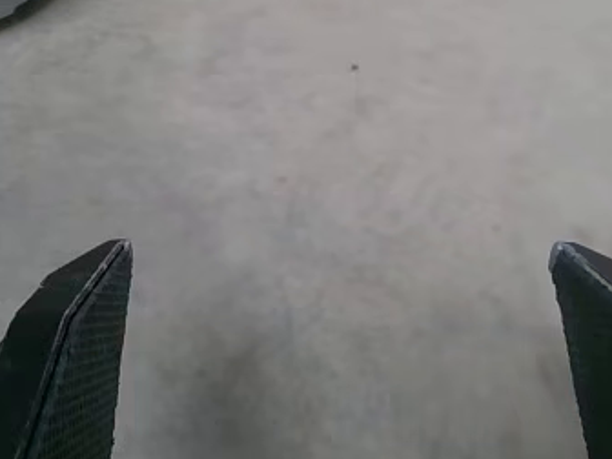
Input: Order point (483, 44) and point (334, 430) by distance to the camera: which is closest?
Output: Point (334, 430)
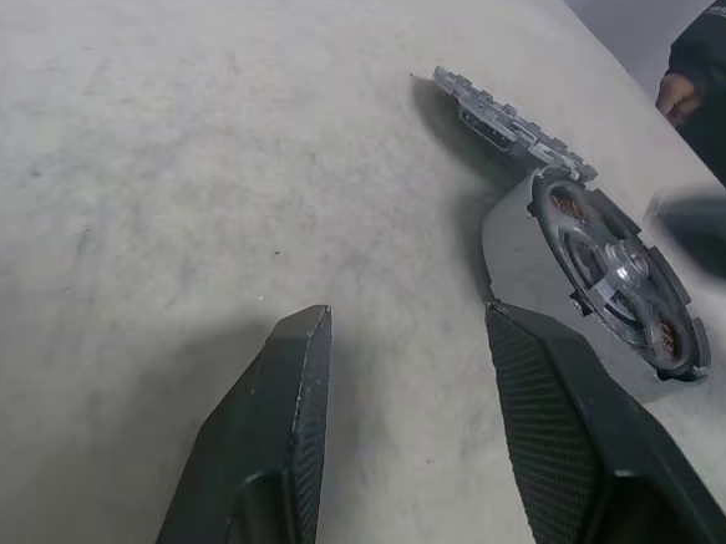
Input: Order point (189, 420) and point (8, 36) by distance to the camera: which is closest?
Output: Point (189, 420)
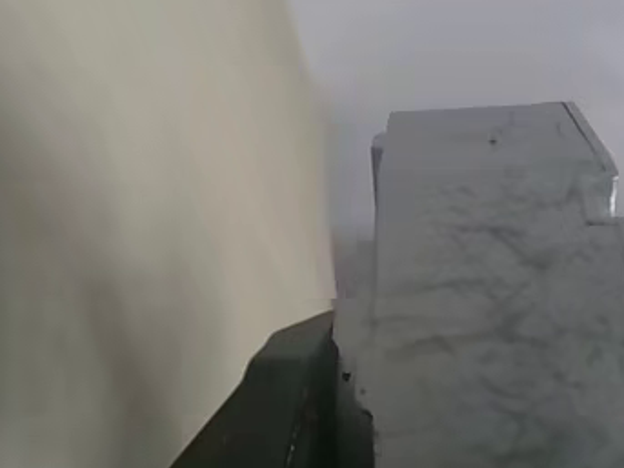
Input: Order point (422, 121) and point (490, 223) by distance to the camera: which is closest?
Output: Point (490, 223)
